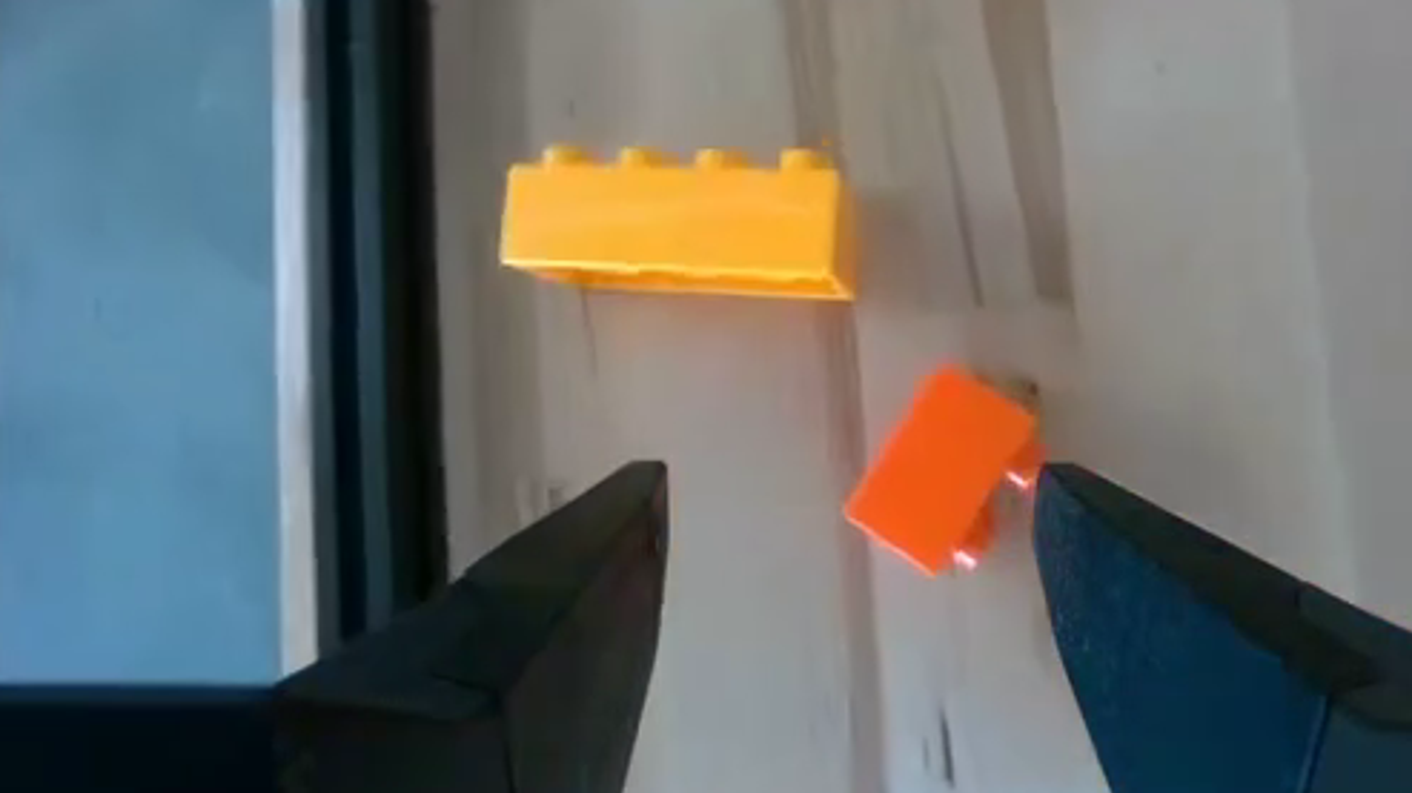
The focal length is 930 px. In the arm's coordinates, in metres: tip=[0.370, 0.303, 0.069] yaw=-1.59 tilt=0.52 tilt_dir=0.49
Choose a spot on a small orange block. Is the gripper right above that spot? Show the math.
Small orange block: at (963, 450)
Spot straight below the gripper: (922, 491)
Offset right in the image ≈ 0.007 m
Offset up in the image ≈ 0.007 m
Image right, in the arm's axes = (cos(yaw), sin(yaw)) = (cos(-1.59), sin(-1.59)) = (-0.019, -1.000)
Image up, in the arm's axes = (-sin(yaw), cos(yaw)) = (1.000, -0.019)
Move = offset right × image right + offset up × image up = 0.007 × (-0.019, -1.000) + 0.007 × (1.000, -0.019) = (0.007, -0.007) m
Target = tip + move = (0.370, 0.303) + (0.007, -0.007) = (0.377, 0.296) m
Distance to move = √(0.007² + (-0.007)²) = 0.010 m
Lined up (within 0.02 m)? 0.010 < 0.02, so yes
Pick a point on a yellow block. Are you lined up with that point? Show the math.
Yellow block: at (645, 224)
Spot straight below the gripper: (922, 491)
Offset right in the image ≈ -0.049 m
Offset up in the image ≈ 0.049 m
Image right, in the arm's axes = (cos(yaw), sin(yaw)) = (cos(-1.59), sin(-1.59)) = (-0.019, -1.000)
Image up, in the arm's axes = (-sin(yaw), cos(yaw)) = (1.000, -0.019)
Move = offset right × image right + offset up × image up = -0.049 × (-0.019, -1.000) + 0.049 × (1.000, -0.019) = (0.050, 0.048) m
Target = tip + move = (0.370, 0.303) + (0.050, 0.048) = (0.420, 0.351) m
Distance to move = √(0.050² + 0.048²) = 0.069 m
Lined up (within 0.02 m)? 0.069 ≥ 0.02, so no
